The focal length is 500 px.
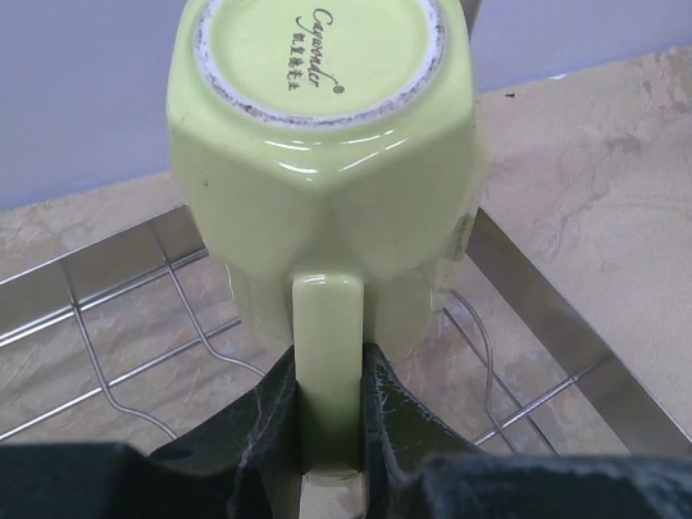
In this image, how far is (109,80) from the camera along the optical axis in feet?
0.828

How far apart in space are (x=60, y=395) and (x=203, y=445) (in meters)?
0.187

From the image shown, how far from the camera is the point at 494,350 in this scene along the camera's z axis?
231 millimetres

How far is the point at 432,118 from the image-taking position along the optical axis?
9.5 cm

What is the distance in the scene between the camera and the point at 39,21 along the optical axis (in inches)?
8.76

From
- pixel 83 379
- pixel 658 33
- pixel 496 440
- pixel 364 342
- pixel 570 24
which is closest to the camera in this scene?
pixel 364 342

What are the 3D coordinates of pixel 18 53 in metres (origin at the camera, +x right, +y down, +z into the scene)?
(-0.148, -0.093, 0.230)

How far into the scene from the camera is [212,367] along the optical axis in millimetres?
231

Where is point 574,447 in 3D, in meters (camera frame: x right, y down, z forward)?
(0.098, 0.081, 0.207)

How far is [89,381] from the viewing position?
0.230m

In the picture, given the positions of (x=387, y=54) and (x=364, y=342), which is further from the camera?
(x=364, y=342)

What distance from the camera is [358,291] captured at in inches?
4.20

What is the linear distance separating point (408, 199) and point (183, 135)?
0.045 metres

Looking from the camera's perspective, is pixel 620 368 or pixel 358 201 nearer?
pixel 358 201

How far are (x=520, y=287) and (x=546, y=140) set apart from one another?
0.109 meters

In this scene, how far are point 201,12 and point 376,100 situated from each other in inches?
1.59

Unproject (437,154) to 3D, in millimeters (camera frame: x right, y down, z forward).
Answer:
(18, -21, 99)

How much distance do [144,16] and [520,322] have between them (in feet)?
0.748

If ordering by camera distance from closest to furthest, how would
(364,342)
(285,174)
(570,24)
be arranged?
(285,174), (364,342), (570,24)

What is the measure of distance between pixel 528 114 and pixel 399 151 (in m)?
0.255

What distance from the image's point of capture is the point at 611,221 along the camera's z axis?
0.269m

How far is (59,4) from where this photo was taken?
0.219 m
